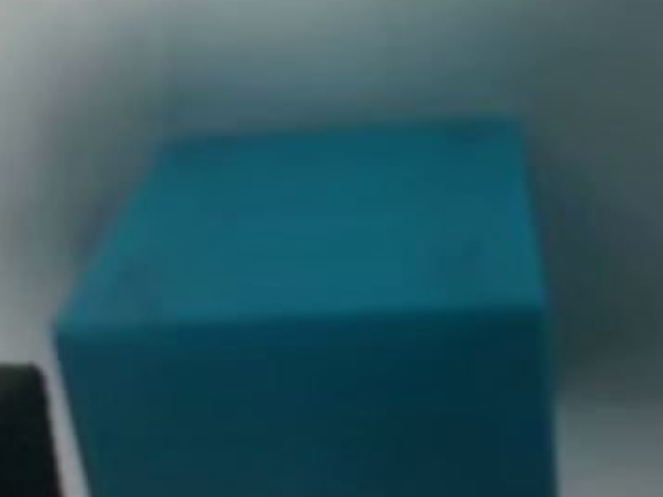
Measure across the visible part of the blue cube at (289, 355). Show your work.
Physical size ≈ 3.9 cm
Edges: (60, 367), (548, 342)
Apparent size = √((548 − 60)² + (367 − 342)²) = 489 px
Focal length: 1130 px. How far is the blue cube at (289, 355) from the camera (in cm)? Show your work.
Distance = focal length × physical size ÷ apparent size = 1130 × 3.9 ÷ 489 = 9.0 cm
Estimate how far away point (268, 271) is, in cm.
9.6
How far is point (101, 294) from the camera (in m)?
0.094
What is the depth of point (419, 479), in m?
0.095
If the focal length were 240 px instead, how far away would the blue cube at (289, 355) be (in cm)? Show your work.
Distance = focal length × physical size ÷ apparent size = 240 × 3.9 ÷ 489 = 1.9 cm
